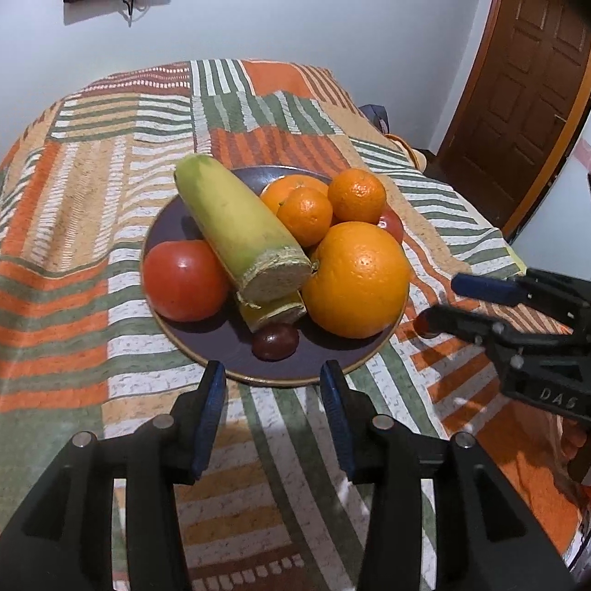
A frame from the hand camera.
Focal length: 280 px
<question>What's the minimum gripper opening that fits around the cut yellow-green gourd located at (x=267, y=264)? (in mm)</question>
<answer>34 mm</answer>
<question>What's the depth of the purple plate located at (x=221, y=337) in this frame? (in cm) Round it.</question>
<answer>16 cm</answer>
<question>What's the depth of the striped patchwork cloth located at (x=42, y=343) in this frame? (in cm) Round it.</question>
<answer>15 cm</answer>
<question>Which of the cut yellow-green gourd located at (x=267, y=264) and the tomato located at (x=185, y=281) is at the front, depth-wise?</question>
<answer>the cut yellow-green gourd</answer>
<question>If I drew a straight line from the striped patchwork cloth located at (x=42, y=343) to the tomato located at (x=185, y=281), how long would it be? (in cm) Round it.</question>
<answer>12 cm</answer>
